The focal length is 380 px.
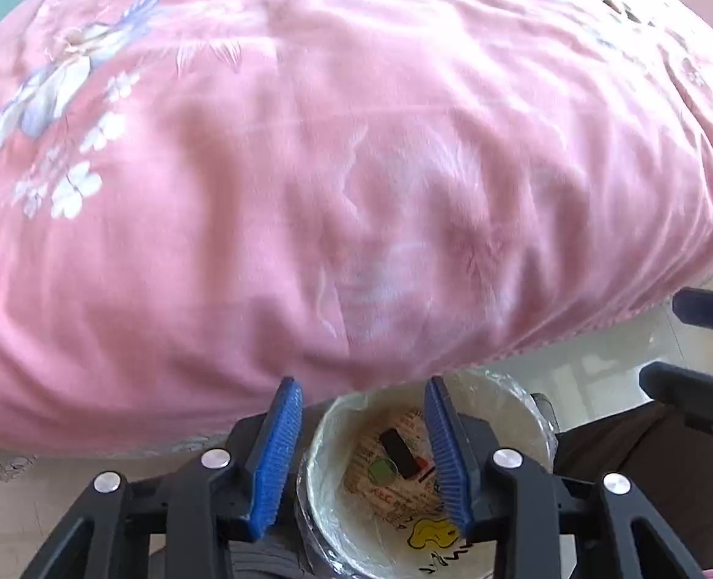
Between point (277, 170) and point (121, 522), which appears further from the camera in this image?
point (277, 170)

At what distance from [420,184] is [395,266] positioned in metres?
0.038

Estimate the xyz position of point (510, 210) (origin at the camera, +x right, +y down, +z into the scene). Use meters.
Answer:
(0.074, -0.039, 0.167)

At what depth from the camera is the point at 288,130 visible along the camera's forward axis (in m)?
0.155

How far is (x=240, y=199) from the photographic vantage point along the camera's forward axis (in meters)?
0.151

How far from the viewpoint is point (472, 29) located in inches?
8.06

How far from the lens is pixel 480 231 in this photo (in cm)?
16.8

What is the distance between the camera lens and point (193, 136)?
15.8 centimetres

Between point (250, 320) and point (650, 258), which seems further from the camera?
point (650, 258)

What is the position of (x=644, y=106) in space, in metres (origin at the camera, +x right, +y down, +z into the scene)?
(0.199, -0.130, 0.180)

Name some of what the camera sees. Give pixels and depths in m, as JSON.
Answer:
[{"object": "smooth white bin", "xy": [472, 560], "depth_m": 0.319}, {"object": "bedspread", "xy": [300, 147], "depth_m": 0.153}, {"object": "bed", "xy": [337, 165], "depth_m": 0.153}]

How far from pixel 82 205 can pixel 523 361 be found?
2.371ft

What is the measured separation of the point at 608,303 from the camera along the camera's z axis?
22.5 cm

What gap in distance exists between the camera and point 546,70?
18.1 cm

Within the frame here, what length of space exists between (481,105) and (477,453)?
158 millimetres

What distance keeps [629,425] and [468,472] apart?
0.406 m

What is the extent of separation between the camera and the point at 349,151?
15.4cm

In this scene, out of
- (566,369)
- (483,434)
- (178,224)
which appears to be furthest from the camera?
(566,369)
